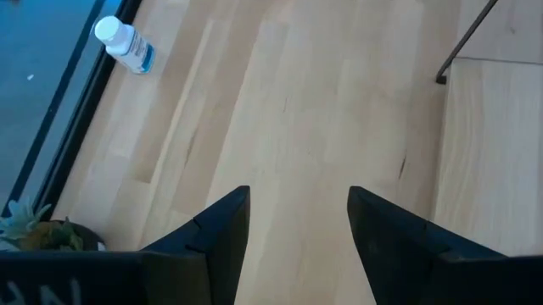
Prompt: what sideways move puts the gripper in line with the blue-labelled white bottle? No need to be exact. Don't use digits.
Response: left: twenty-three centimetres

Prompt: In the wrist-mounted camera's picture, how far above or below the tool's aim does the blue-labelled white bottle appear? No need to be exact. Don't use digits.
Response: up: seven centimetres

Prompt: Determine if the end effector, advanced 20 centimetres along its pointing direction, would still be short of the blue-labelled white bottle.
Response: yes

Prompt: What distance lies between the white cap and the tips of the gripper? No need to be exact. Don't use digits.
Response: forty-one centimetres

